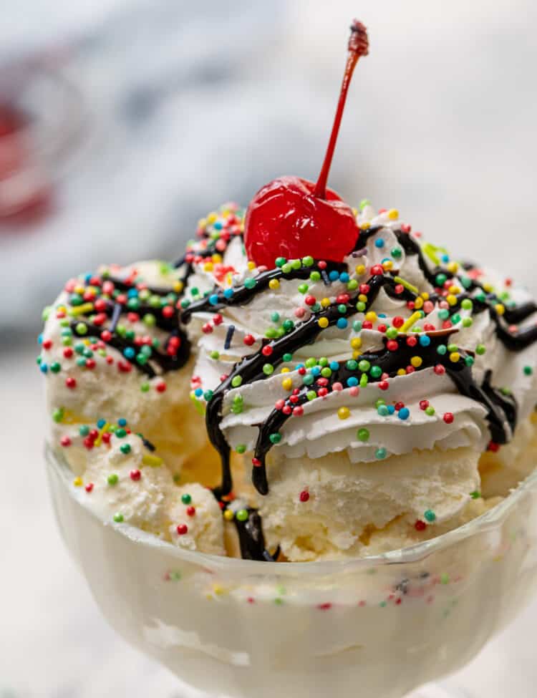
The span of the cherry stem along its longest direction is 3.6 centimetres.
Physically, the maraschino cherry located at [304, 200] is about 5.1 centimetres in length.
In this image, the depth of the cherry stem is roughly 27.0 centimetres.
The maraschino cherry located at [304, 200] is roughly 2.0 centimetres across.
